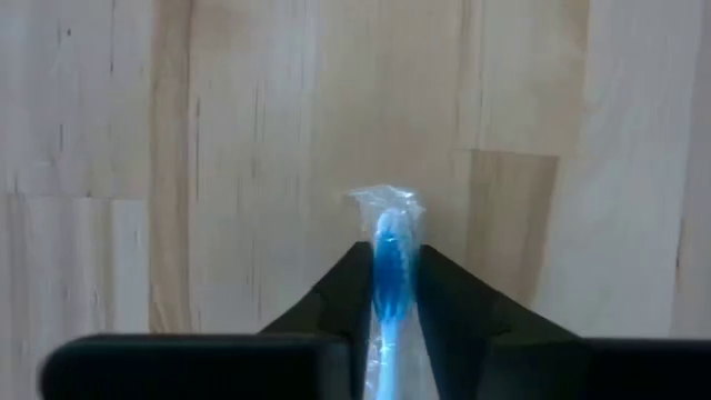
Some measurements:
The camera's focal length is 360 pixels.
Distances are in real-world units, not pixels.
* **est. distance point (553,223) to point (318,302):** 85 millimetres
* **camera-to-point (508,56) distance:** 107 millimetres
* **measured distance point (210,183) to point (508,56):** 94 millimetres
